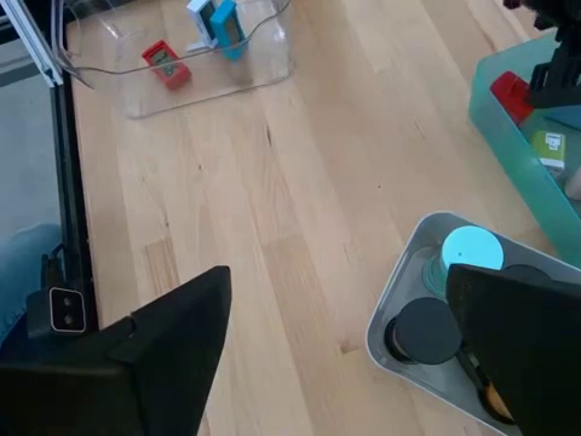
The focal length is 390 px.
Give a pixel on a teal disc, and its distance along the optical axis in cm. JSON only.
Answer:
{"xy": [472, 247], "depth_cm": 28.9}

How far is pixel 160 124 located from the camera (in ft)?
1.625

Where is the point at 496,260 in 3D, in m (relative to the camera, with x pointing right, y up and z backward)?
(0.152, -0.032, -0.283)

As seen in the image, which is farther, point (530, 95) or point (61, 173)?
point (61, 173)

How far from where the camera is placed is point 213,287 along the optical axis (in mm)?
93

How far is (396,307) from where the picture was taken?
14.93 inches

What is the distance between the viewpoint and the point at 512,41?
0.457m

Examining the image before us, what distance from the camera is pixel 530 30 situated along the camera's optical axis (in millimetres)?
458

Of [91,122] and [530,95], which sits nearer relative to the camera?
[530,95]

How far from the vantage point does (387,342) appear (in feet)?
1.047

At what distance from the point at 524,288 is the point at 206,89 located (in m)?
0.462

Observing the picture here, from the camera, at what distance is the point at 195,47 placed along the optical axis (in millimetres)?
524

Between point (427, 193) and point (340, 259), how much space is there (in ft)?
0.386

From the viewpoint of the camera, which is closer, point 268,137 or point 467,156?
point 467,156

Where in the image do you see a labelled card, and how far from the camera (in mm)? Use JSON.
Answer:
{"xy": [551, 149], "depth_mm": 372}

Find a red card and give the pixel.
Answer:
(165, 61)

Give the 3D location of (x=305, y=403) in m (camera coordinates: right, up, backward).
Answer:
(0.014, -0.173, -0.367)

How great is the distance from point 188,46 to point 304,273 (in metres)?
0.344

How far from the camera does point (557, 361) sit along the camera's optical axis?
66mm

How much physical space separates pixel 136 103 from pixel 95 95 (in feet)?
0.270
